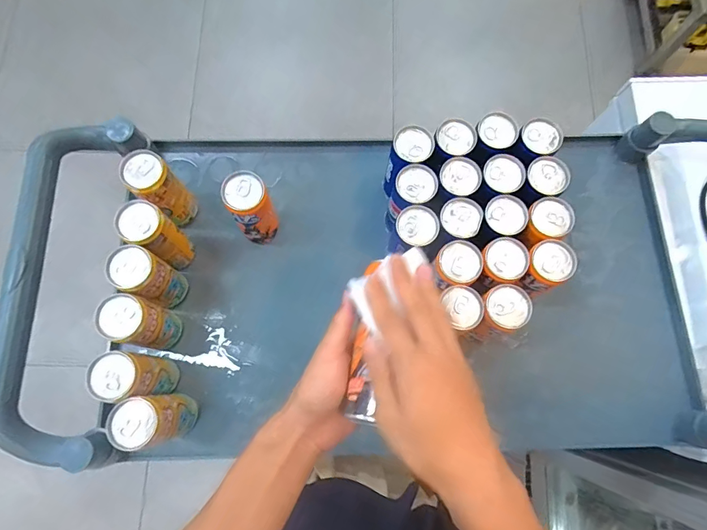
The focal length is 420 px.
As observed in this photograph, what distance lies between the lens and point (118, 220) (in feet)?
1.71

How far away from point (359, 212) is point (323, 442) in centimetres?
42.8

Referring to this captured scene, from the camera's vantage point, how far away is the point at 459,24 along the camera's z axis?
1.80m

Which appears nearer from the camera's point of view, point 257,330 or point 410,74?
point 257,330

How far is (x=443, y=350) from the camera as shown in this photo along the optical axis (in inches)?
13.64

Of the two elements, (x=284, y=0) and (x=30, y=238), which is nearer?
(x=30, y=238)

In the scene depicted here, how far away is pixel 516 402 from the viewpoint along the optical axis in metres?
0.61

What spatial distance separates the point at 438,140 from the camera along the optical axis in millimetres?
558

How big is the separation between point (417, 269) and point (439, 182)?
0.20 meters

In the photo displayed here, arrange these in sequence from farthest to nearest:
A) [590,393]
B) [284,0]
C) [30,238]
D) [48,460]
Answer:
[284,0], [590,393], [30,238], [48,460]

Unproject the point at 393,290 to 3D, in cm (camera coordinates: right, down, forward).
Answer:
(3.4, 2.2, 36.6)

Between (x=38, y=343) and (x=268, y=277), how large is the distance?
0.31 meters

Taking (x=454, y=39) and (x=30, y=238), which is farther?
(x=454, y=39)

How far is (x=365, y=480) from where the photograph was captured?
609 millimetres

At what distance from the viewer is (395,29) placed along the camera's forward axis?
1820mm

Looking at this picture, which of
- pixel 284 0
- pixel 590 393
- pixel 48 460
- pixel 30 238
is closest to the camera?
pixel 48 460

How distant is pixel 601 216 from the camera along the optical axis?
0.69 m

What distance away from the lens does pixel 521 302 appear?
505mm

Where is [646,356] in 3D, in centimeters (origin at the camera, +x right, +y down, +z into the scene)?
(43.0, 13.5, 62.2)

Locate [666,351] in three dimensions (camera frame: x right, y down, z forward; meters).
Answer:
(0.459, 0.127, 0.622)

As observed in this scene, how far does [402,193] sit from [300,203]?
20.9cm

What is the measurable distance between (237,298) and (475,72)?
66.32 inches

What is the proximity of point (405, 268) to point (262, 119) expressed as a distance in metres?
1.63
